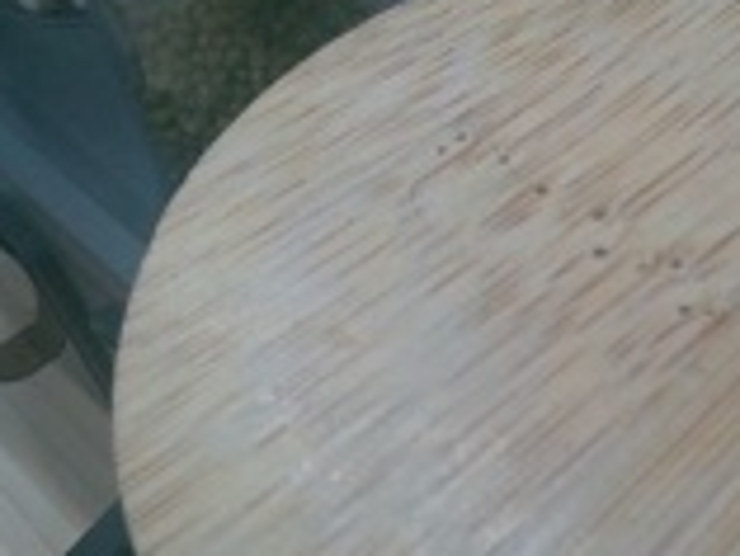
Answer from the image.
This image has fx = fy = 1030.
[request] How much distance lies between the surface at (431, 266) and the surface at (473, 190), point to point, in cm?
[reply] Approximately 0.8 cm
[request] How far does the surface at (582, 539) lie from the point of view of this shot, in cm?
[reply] Approximately 6.2 cm
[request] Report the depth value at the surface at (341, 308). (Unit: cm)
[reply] Approximately 7.6 cm
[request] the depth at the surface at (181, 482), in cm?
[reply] Approximately 7.0 cm
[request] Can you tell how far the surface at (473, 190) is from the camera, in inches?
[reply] Approximately 3.2 in
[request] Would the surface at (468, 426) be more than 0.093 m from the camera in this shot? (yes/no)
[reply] No
